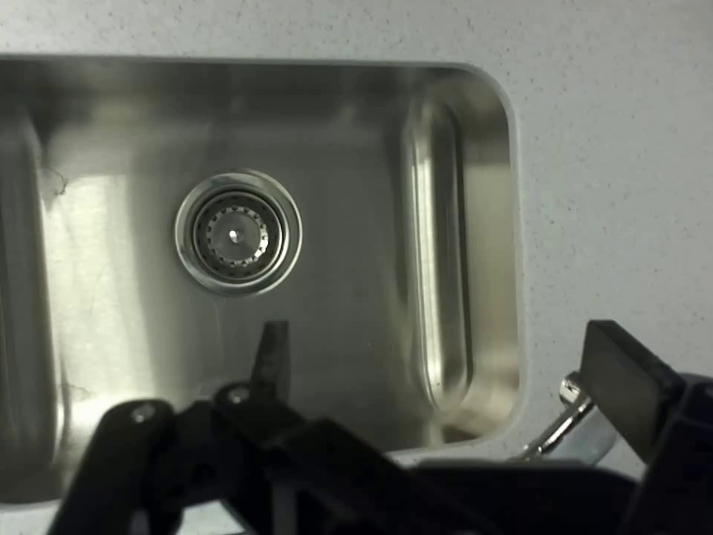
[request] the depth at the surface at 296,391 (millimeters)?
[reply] 513 millimeters
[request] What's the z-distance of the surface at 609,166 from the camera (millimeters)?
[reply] 416 millimeters
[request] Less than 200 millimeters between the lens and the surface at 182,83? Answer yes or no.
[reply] no
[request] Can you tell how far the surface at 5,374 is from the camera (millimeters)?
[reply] 413 millimeters
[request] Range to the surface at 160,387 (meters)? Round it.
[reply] 0.48 meters
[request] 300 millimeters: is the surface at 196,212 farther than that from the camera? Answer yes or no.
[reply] yes
